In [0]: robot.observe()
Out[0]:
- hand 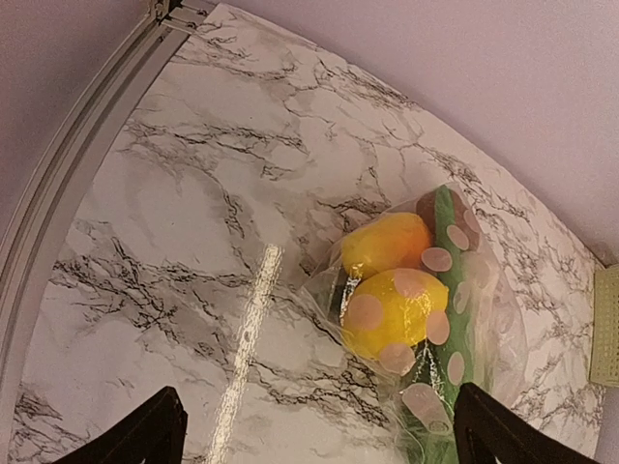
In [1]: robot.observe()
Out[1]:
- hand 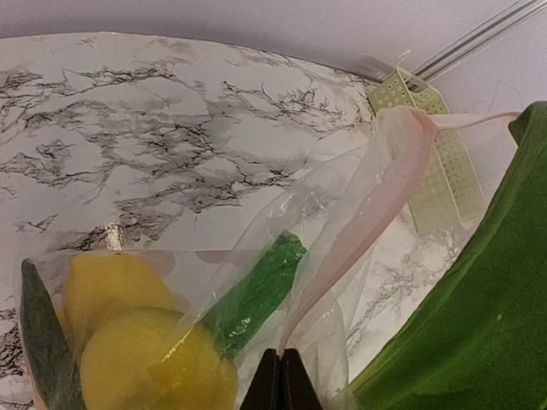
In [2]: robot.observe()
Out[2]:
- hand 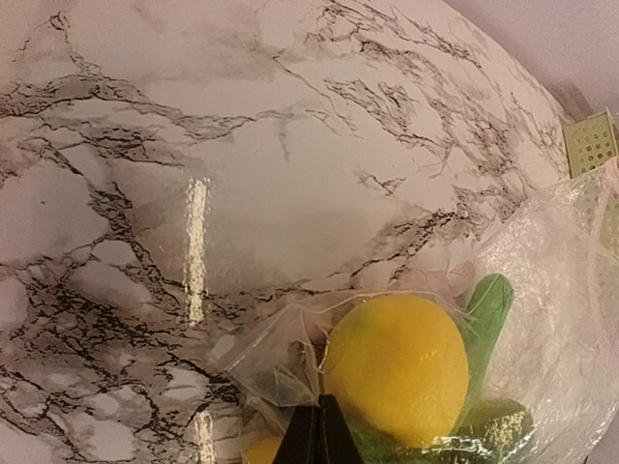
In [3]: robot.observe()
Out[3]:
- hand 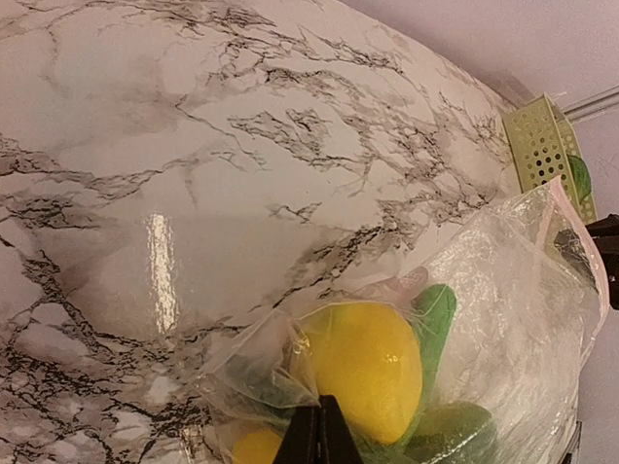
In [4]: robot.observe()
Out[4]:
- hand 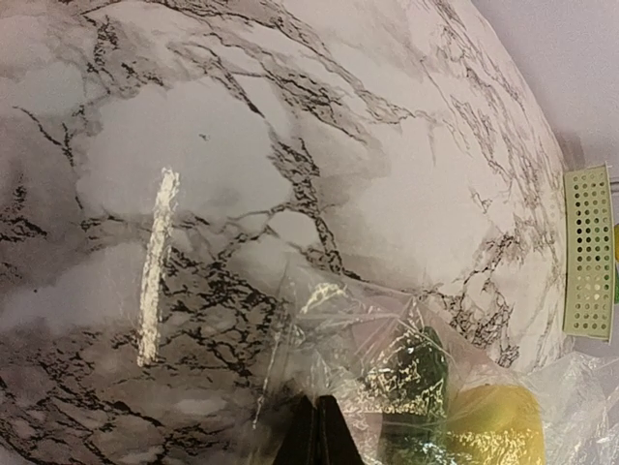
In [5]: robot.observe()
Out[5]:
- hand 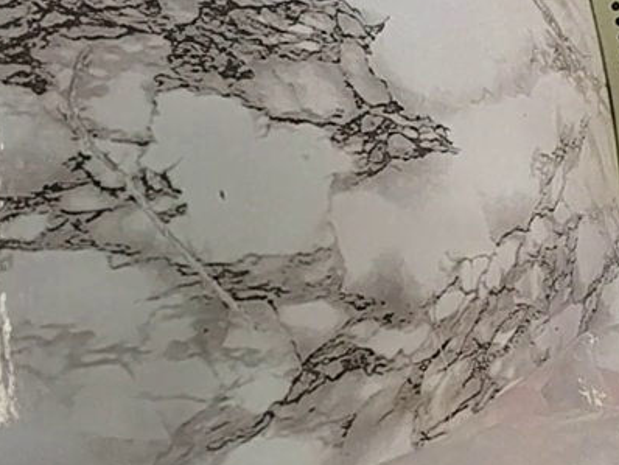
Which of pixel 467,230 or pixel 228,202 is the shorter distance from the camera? Pixel 228,202.
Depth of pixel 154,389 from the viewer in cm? 10.8 cm.
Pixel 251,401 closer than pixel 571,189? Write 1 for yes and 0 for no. 1
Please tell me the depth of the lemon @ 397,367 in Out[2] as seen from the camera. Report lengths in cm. 11.2 cm.
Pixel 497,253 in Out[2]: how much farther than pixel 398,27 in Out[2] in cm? 3.2 cm.
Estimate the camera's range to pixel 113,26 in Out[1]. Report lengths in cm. 24.8 cm.
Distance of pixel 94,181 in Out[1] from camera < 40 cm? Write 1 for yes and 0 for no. 1
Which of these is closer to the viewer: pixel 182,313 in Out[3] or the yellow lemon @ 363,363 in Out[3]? The yellow lemon @ 363,363 in Out[3].
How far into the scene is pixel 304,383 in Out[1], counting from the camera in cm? 6.9 cm.
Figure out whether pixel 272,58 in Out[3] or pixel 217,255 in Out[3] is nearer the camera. Pixel 217,255 in Out[3].
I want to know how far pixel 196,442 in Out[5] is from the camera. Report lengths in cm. 11.3 cm.
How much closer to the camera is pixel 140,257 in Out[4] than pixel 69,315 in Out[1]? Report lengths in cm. 8.3 cm.
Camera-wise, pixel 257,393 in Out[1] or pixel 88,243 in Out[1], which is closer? Pixel 257,393 in Out[1].
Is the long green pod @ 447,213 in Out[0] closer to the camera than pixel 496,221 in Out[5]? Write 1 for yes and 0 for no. 0
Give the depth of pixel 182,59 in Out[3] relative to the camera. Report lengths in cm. 16.8 cm.
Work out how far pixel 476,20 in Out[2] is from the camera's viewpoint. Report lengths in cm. 27.7 cm.
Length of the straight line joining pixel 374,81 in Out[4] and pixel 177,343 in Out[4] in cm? 12.0 cm.
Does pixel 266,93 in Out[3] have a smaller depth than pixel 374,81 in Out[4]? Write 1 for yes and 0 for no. 0
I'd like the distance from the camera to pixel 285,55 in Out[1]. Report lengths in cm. 41.0 cm.
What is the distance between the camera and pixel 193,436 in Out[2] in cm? 11.9 cm.
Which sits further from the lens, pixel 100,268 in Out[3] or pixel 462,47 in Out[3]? Pixel 462,47 in Out[3].
